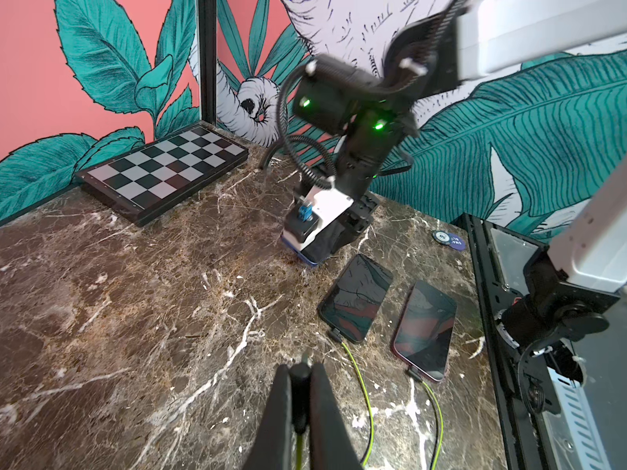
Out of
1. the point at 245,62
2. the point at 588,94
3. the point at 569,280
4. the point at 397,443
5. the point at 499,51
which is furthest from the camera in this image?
the point at 245,62

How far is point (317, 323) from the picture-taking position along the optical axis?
1.231ft

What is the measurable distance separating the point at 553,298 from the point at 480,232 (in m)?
0.308

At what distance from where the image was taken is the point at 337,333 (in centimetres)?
36.6

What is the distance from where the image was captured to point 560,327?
366 mm

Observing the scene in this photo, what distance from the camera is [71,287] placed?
0.319 meters

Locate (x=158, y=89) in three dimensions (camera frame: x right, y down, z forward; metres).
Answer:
(-0.346, -0.305, 0.564)

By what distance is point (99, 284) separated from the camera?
330 mm

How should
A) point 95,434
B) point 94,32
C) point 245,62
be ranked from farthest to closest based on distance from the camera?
point 245,62, point 94,32, point 95,434

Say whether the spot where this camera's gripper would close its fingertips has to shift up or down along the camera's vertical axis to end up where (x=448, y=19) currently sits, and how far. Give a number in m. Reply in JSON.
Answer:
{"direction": "up", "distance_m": 0.211}

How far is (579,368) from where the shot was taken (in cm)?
43.9

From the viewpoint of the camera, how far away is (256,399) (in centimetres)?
29.4

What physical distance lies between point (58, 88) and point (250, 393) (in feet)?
1.674

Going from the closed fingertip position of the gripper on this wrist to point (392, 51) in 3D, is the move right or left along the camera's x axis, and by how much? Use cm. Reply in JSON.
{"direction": "right", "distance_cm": 7.5}

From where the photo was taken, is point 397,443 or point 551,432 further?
point 551,432

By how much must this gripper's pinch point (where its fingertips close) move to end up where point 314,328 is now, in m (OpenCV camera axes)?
(0.004, 0.073, 0.272)

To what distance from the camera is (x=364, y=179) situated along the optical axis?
0.325 metres

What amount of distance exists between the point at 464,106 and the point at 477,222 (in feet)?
0.855

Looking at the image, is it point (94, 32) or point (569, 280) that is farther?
point (94, 32)

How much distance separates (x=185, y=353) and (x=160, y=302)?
0.244ft

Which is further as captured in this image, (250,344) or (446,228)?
(446,228)

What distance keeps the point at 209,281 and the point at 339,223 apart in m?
0.201

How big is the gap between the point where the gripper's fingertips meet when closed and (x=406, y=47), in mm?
258

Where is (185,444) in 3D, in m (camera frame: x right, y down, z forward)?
(-0.124, 0.188, 0.253)

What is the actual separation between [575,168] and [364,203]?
0.511 metres

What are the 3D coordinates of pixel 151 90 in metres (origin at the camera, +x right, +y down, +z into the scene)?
(-0.353, -0.295, 0.550)

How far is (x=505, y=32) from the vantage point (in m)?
0.212
